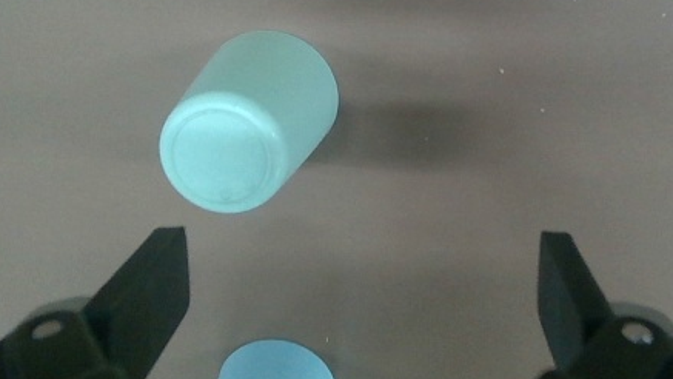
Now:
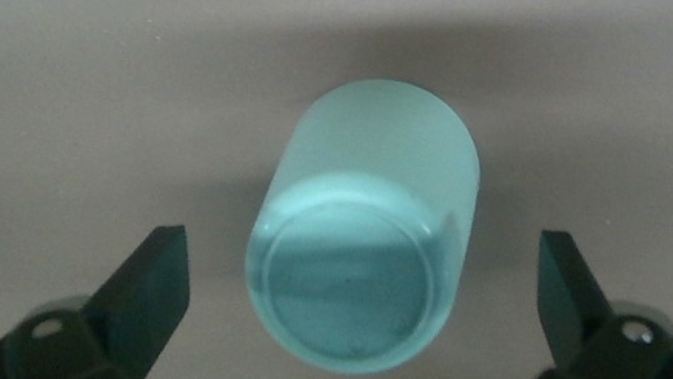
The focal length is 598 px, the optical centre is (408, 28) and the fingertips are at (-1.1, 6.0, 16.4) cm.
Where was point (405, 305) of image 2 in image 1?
[254, 174]
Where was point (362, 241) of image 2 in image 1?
[230, 135]
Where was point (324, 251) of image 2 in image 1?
[207, 139]
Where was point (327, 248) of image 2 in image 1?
[209, 138]
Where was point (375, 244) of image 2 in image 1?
[237, 137]
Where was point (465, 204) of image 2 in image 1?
[314, 121]
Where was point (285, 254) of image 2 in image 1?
[184, 139]
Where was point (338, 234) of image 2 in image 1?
[215, 129]
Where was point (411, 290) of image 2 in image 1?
[258, 166]
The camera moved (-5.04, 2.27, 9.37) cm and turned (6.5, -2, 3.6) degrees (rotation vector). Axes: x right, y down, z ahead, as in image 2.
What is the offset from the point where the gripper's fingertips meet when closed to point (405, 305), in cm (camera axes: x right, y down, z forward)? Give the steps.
Match in image 1: (254, 174)
Lens distortion: small
Corrected for the turn = (254, 174) rotated by (-6.5, 2, -3.6) degrees = (283, 256)
Shift in x = 283 - 405 = -122 px
Pixels from centre = 283 - 408 = -125 px
Depth = (focal length * move right - pixels from centre * move ahead) / shift = (598 * (-5.04) - (-125) * 9.37) / (-122) = (-3013.92 - (-1171.25)) / (-122) = -1842.67 / (-122) = 15.1 cm
Right of the camera = (x - centre x) * depth / focal length = (405 - 408) * 15.1 / 598 = -0.1 cm
Down from the camera = (y - centre y) * depth / focal length = (305 - 28) * 15.1 / 598 = 7.0 cm
From the fingertips = (right, down, depth) - fingertips = (-0.1, 7.0, 15.1) - (-1.1, 6.0, 16.4) = (1.0, 1.0, -1.3) cm
Is that point where the fingertips would close? yes
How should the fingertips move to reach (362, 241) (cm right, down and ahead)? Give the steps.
Match in image 1: (230, 135)
Lens distortion: small
Corrected for the turn = (230, 135) rotated by (-6.5, 2, -3.6) degrees = (257, 216)
Shift in x = 257 - 362 = -105 px
Pixels from centre = 257 - 408 = -151 px
Depth = (focal length * move right - pixels from centre * move ahead) / shift = (598 * (-5.04) - (-151) * 9.37) / (-105) = (-3013.92 - (-1414.87)) / (-105) = -1599.05 / (-105) = 15.2 cm
Right of the camera = (x - centre x) * depth / focal length = (362 - 408) * 15.2 / 598 = -1.2 cm
Down from the camera = (y - centre y) * depth / focal length = (241 - 28) * 15.2 / 598 = 5.4 cm
From the fingertips = (right, down, depth) - fingertips = (-1.2, 5.4, 15.2) - (-1.1, 6.0, 16.4) = (-0.1, -0.6, -1.2) cm
Is that point where the fingertips would close? yes
